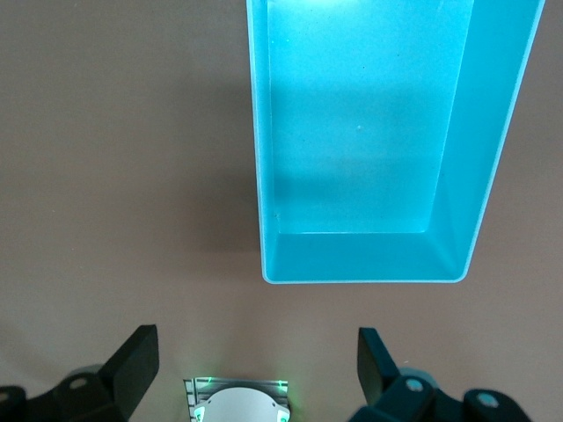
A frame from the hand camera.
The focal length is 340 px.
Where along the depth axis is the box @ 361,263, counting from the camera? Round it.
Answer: Maybe 43 centimeters.
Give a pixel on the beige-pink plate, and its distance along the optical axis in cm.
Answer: I can't tell, because I don't see any beige-pink plate.
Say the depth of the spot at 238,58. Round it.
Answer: 39 centimeters.
